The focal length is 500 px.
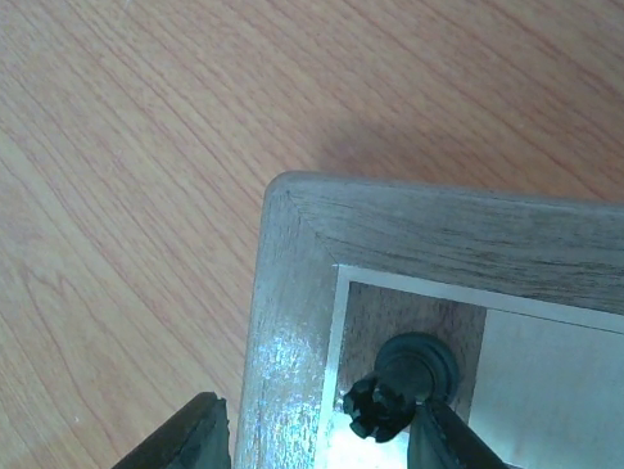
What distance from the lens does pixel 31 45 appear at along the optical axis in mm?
190

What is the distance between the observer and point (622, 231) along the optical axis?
0.090 m

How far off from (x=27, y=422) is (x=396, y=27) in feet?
0.644

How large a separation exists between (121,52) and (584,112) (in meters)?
0.144

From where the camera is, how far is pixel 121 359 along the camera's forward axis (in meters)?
0.175

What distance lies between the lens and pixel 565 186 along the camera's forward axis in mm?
116

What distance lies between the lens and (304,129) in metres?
0.144

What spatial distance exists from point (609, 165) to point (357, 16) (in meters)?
0.074

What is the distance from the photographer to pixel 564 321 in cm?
9.5

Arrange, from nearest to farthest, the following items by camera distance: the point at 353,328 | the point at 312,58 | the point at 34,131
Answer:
the point at 353,328
the point at 312,58
the point at 34,131

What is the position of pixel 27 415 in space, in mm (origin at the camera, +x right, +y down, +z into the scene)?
(-112, 71, 196)

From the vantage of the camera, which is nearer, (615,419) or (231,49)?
(615,419)

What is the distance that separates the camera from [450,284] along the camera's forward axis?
0.104 m

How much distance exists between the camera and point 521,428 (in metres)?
0.098

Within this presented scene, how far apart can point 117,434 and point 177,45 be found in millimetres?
135

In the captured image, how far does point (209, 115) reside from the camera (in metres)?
0.157

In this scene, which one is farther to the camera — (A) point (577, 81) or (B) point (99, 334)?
(B) point (99, 334)

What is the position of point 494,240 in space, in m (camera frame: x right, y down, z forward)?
(0.036, 0.001, 0.100)

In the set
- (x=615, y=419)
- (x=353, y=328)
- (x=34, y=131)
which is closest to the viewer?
(x=615, y=419)

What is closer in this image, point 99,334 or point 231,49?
point 231,49

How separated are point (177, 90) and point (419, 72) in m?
0.078

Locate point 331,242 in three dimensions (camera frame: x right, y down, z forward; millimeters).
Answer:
(5, 2, 115)

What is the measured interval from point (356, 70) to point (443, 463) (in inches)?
4.05
